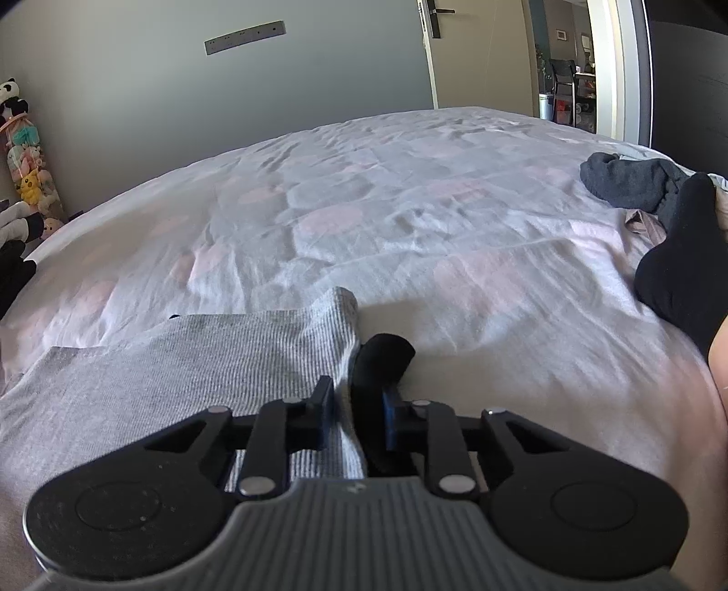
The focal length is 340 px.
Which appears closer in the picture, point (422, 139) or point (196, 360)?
point (196, 360)

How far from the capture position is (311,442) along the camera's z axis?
0.091 metres

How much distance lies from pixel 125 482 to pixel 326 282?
0.718 feet

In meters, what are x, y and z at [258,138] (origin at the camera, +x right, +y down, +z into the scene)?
(-0.542, -0.897, 1.619)

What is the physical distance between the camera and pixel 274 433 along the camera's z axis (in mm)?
77

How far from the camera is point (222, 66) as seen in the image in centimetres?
136.6

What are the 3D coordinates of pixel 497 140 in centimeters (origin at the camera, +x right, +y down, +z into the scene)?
(25.7, -30.7, 54.2)

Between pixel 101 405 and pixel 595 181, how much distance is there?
521 mm

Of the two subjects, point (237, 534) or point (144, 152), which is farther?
point (144, 152)

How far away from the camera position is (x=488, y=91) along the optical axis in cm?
160.7

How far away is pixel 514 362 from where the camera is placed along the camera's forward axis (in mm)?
170

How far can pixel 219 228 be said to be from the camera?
0.393m

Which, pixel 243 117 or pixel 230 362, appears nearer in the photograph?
pixel 230 362

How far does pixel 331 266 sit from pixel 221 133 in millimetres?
1719

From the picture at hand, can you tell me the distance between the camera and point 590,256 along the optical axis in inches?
9.26

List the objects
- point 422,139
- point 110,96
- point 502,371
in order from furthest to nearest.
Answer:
1. point 110,96
2. point 422,139
3. point 502,371

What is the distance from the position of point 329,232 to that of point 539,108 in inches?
89.96

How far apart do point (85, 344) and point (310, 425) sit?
297 millimetres

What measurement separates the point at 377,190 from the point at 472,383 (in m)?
0.296

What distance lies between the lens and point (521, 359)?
0.170 m

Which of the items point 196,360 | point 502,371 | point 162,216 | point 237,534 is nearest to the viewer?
point 237,534

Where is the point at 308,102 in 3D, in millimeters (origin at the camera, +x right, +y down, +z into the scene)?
(-270, -1082, 1570)

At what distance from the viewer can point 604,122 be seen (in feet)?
6.690
